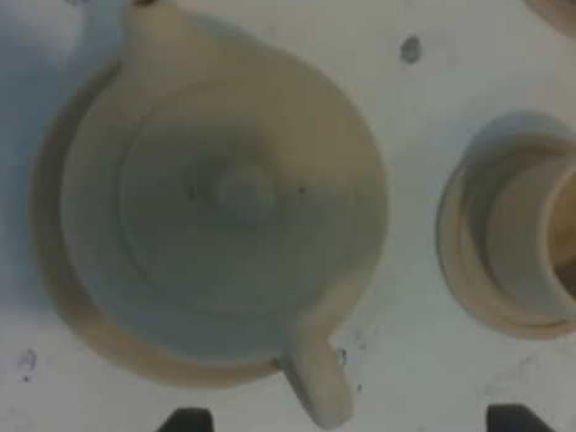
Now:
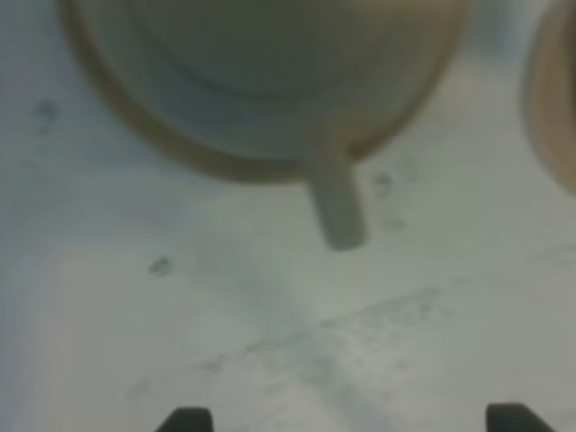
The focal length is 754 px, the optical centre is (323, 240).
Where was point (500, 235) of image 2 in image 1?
[444, 380]
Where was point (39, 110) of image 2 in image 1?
[20, 364]
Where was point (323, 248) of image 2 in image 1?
[298, 428]
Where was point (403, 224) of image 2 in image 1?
[362, 390]
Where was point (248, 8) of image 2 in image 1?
[230, 252]
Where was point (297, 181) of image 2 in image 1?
[264, 373]
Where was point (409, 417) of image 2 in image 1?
out of view
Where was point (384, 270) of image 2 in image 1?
out of view
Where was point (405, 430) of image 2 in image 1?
out of view
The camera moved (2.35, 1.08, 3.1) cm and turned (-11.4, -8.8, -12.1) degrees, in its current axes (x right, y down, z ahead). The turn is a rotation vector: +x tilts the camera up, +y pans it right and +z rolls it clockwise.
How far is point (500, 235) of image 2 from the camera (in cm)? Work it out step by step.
In image 1: (444, 380)
Lens distortion: small
Without the rotation = (444, 380) rotated by (11.4, 8.8, 12.1) degrees = (545, 266)
Disparity in x = 545 - 500 = 45 px
Pixels from centre = 545 - 323 = 222 px
Depth = (focal length * move right - pixels from centre * move ahead) / disparity = (754 * 2.35 - 222 * 3.1) / 45 = (1771.9 - 688.2) / 45 = 1083.7 / 45 = 24.1 cm
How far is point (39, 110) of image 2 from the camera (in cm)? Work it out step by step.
In image 1: (20, 364)
Lens distortion: small
Without the rotation = (20, 364) rotated by (11.4, 8.8, 12.1) degrees = (146, 161)
Disparity in x = 146 - 39 = 107 px
Pixels from centre = 146 - 323 = -177 px
Depth = (focal length * move right - pixels from centre * move ahead) / disparity = (754 * 2.35 - (-177) * 3.1) / 107 = (1771.9 - (-548.7)) / 107 = 2320.6 / 107 = 21.7 cm
